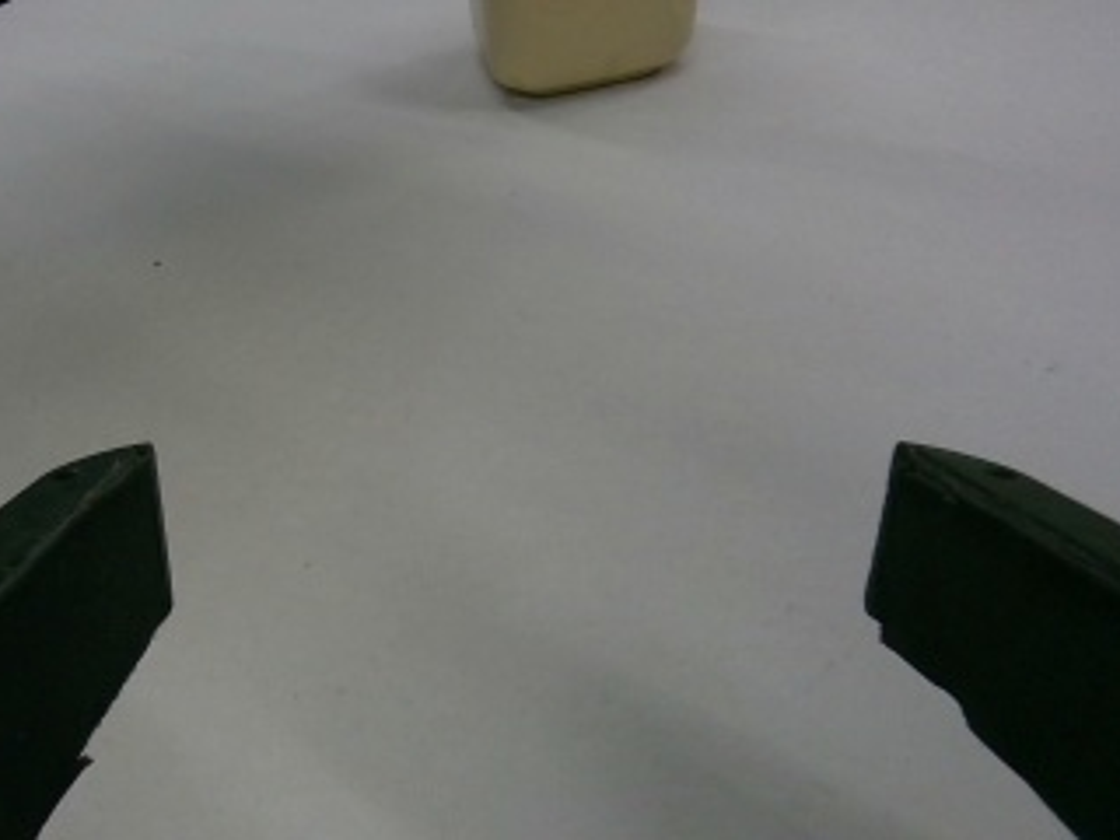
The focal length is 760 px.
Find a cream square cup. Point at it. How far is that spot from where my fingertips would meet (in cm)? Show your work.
Where the fingertips would meet: at (510, 463), depth ≈ 11.2 cm
Cream square cup: at (561, 43), depth ≈ 28.3 cm
Forward = object depth - fingertip depth = 28.3 - 11.2 = 17.1 cm
Right of the fingertips ≈ 3.3 cm
Down from the fingertips ≈ -14.7 cm
Straight-line distance = sqrt(forward^2 + right^2 + down^2) = sqrt(17.1^2 + 3.3^2 + (-14.7)^2) = 22.8 cm
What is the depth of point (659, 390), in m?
0.191
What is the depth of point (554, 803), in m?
0.130
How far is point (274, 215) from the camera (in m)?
0.276
